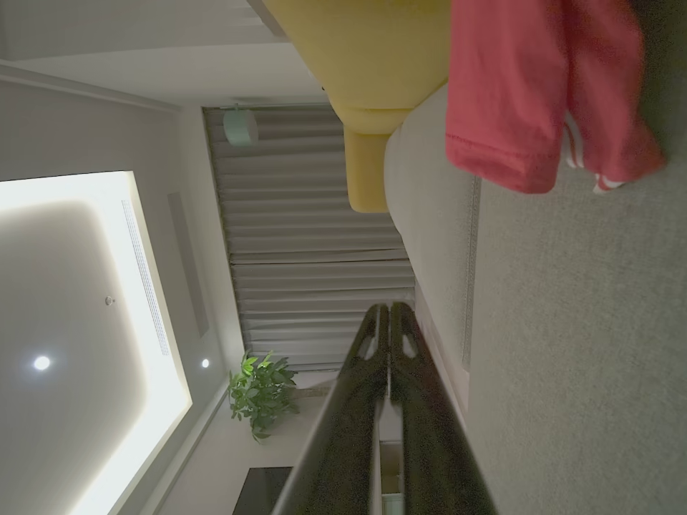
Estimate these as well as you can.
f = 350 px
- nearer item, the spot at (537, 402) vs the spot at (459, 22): the spot at (459, 22)
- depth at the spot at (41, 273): 2.33 m
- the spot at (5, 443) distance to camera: 1.99 m
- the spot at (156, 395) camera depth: 3.27 m
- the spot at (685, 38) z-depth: 0.11 m
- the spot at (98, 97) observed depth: 2.63 m
